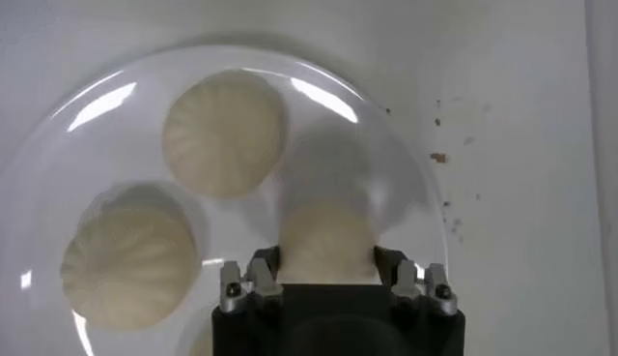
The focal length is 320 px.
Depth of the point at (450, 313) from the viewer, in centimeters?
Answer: ~15 cm.
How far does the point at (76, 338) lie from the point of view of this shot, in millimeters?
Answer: ~219 mm.
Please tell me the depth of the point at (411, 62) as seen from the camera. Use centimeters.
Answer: ~27 cm.
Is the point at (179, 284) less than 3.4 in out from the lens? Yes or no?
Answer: No.
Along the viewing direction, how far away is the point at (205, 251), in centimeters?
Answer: ~23 cm.
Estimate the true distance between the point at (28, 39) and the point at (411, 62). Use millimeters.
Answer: ~290 mm.
